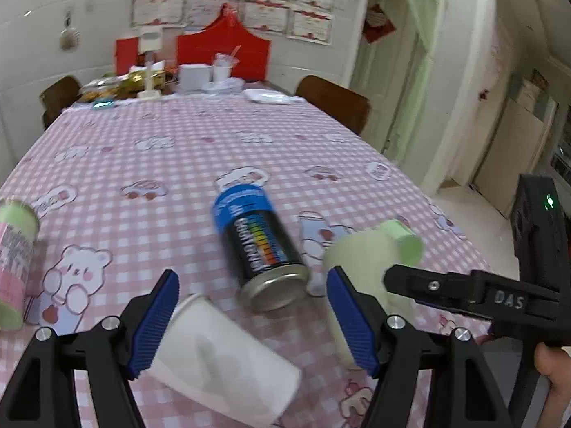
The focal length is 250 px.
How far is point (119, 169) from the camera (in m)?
0.366
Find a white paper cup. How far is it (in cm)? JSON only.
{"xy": [207, 358], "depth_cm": 12.3}
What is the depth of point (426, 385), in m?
0.153
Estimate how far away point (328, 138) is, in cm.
57.7
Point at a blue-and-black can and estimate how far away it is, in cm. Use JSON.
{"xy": [266, 264], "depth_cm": 18.3}
